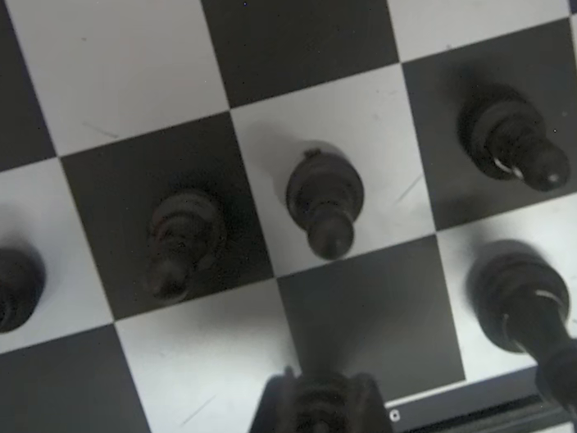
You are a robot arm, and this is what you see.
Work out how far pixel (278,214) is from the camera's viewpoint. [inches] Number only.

5

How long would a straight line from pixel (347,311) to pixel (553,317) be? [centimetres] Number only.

4

